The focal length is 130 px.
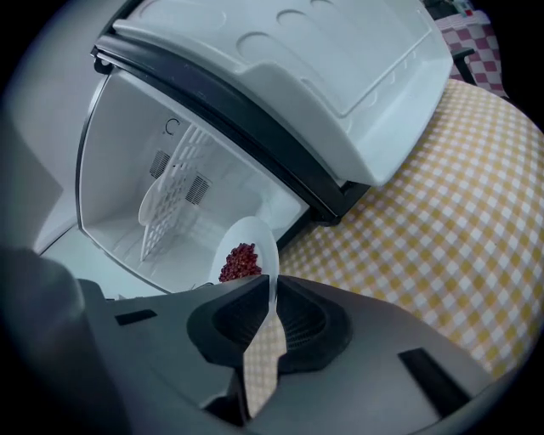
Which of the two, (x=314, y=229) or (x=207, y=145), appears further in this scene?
(x=207, y=145)

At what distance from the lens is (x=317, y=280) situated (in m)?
0.170

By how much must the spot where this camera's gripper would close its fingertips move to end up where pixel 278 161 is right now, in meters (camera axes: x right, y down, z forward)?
(0.012, -0.106, 0.015)

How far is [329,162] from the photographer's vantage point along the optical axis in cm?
11.5

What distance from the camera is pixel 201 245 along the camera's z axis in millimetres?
439

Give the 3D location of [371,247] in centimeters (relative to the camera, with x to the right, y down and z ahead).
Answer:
(12.2, 4.1, 13.3)

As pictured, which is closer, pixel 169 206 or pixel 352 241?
pixel 352 241

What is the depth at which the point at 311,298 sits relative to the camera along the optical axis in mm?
67

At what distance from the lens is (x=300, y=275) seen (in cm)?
20.2

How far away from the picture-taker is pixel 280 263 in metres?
0.260

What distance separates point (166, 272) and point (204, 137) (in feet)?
1.170

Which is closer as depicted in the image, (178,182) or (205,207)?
(178,182)

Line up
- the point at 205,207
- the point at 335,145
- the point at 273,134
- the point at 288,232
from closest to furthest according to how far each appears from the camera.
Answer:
the point at 335,145, the point at 273,134, the point at 288,232, the point at 205,207

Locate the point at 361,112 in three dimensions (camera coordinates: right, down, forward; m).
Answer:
(0.101, -0.116, 0.106)

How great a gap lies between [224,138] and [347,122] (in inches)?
5.73

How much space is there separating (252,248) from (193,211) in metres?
0.340

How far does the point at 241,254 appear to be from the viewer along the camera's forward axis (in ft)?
0.524

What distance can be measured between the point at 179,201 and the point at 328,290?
0.438 meters

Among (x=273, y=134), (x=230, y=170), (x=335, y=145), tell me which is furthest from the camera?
(x=230, y=170)

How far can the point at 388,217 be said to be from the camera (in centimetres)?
13.2

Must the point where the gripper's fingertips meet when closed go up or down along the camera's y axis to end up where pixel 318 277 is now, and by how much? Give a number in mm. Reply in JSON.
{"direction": "down", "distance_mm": 41}

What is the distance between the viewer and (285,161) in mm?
119

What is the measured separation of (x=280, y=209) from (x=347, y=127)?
0.178 meters

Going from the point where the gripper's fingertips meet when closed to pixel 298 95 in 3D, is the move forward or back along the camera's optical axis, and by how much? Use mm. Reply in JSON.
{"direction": "back", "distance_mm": 47}

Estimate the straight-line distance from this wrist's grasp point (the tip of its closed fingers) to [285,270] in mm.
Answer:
147

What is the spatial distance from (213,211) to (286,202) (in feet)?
0.892

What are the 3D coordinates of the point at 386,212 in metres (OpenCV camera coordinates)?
(0.148, -0.002, 0.136)
